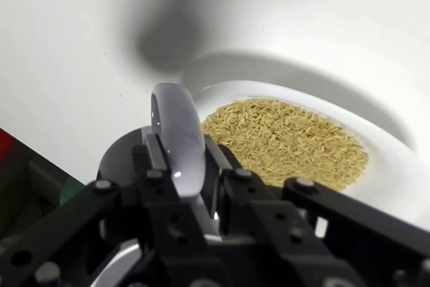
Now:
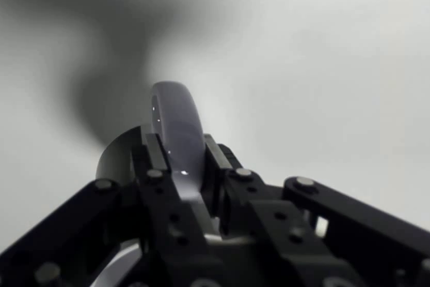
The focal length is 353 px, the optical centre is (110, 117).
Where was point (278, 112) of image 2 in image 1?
out of view
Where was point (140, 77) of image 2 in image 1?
out of view
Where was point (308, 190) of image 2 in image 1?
on the gripper
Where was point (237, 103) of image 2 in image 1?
out of view
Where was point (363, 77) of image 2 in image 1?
out of view
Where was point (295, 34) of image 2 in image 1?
out of view
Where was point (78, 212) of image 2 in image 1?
on the gripper
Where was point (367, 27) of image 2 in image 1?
out of view
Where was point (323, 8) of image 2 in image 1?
out of view
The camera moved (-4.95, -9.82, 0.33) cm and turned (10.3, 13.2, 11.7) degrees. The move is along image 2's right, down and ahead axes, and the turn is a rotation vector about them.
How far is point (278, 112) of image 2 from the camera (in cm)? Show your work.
Same point in image 1: out of view, so can't triangulate
Estimated depth ≈ 25.6 cm
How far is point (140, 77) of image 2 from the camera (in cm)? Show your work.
Same point in image 1: out of view, so can't triangulate
Estimated depth ≈ 26.5 cm
